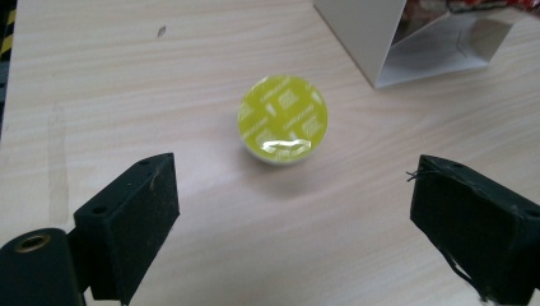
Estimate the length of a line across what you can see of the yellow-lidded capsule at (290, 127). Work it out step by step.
True size ≈ 5.0 cm
Endpoints: (251, 88), (312, 149)
Apparent size = √((312 − 251)² + (149 − 88)²) = 86 px
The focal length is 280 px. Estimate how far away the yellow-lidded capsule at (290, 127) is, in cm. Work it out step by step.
Distance from the camera = focal length × true size / apparent size = 280 × 5.0 / 86 = 16.3 cm
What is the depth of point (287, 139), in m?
0.154
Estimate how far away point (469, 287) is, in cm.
15.5
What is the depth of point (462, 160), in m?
0.204
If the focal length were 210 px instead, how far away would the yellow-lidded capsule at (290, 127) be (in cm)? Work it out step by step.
Distance from the camera = focal length × true size / apparent size = 210 × 5.0 / 86 = 12.2 cm
